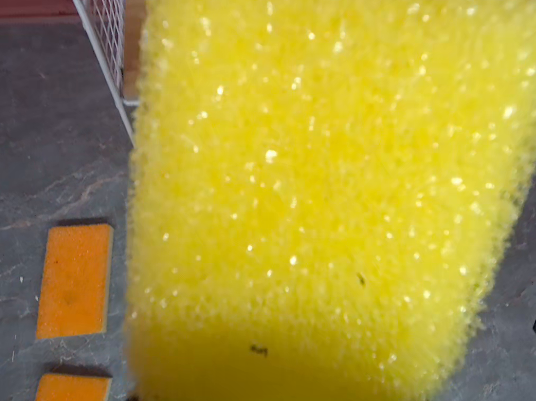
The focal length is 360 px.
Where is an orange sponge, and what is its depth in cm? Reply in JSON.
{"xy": [76, 270], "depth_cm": 41.5}
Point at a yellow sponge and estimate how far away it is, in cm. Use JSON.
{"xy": [351, 87], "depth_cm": 5.6}
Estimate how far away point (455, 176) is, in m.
0.060
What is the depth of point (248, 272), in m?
0.064
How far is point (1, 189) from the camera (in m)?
0.457
